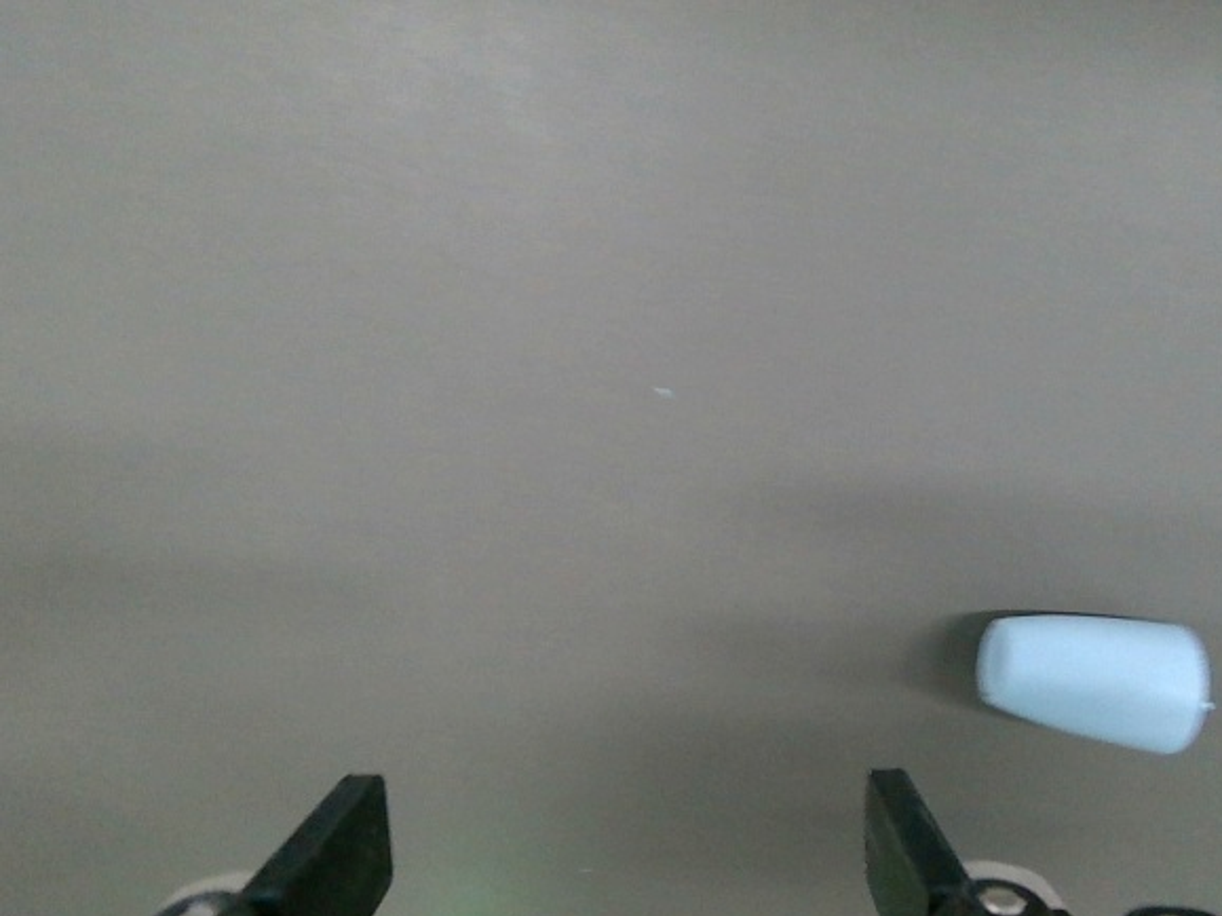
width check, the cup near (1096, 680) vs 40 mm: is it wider yes
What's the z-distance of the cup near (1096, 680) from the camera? about 46.0 cm
